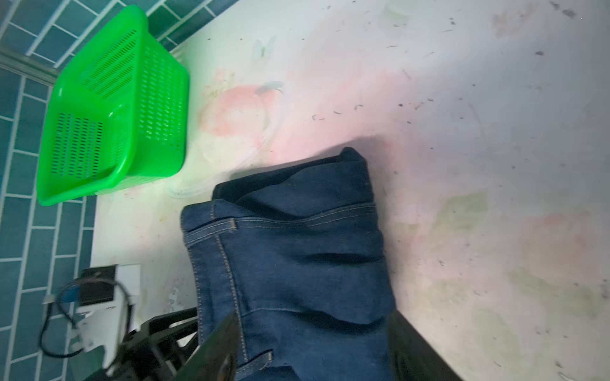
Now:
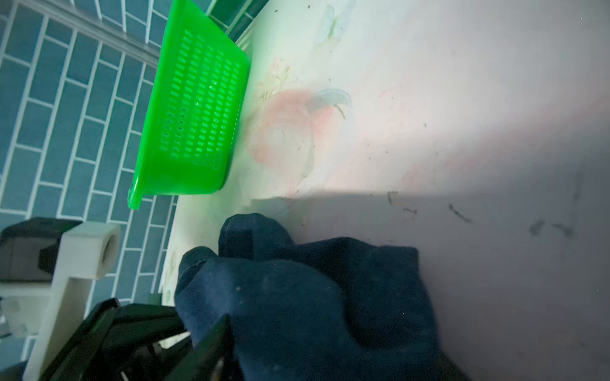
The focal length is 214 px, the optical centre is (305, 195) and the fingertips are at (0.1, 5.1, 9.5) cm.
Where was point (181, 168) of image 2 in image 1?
[155, 148]
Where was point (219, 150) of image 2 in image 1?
[179, 136]
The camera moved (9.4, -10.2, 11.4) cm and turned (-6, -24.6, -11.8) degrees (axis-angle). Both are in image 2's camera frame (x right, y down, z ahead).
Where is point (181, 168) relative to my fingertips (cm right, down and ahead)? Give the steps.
Match in image 1: (155, 148)
Lens distortion: small
With the camera's turn undone = (155, 148) rotated by (6, 24.6, 11.8) degrees = (275, 116)
Parallax in x = 275 - 181 = 94 px
Pixels from centre = 275 - 305 = -30 px
Depth = (focal length * move right - pixels from centre * move ahead) / parallax = (214 * 9.4 - (-30) * 11.4) / 94 = (2011.6 - (-342)) / 94 = 2353.6 / 94 = 25.0 cm
Right of the camera: about -14.6 cm
Down from the camera: about -2.9 cm
Offset = (right, down, depth) - fingertips = (-14.6, -2.9, 25.0) - (0.1, 5.1, 9.5) = (-14.7, -8.0, 15.5) cm
Would the fingertips close on that exact spot? no
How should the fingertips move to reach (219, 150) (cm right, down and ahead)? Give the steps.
Match in image 1: (179, 136)
Lens distortion: small
With the camera's turn undone = (179, 136) rotated by (6, 24.6, 11.8) degrees = (295, 107)
Parallax in x = 295 - 219 = 76 px
Pixels from centre = 295 - 305 = -10 px
Depth = (focal length * move right - pixels from centre * move ahead) / parallax = (214 * 9.4 - (-10) * 11.4) / 76 = (2011.6 - (-114)) / 76 = 2125.6 / 76 = 28.0 cm
Right of the camera: about -11.2 cm
Down from the camera: about -5.5 cm
Offset = (right, down, depth) - fingertips = (-11.2, -5.5, 28.0) - (0.1, 5.1, 9.5) = (-11.3, -10.6, 18.5) cm
Would the fingertips close on that exact spot? no
